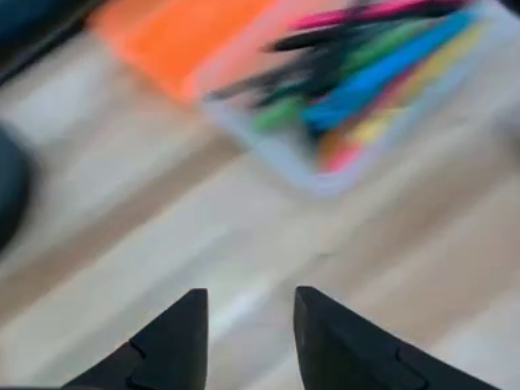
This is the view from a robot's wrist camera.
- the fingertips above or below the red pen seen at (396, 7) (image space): below
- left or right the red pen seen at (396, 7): right
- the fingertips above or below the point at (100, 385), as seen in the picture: above
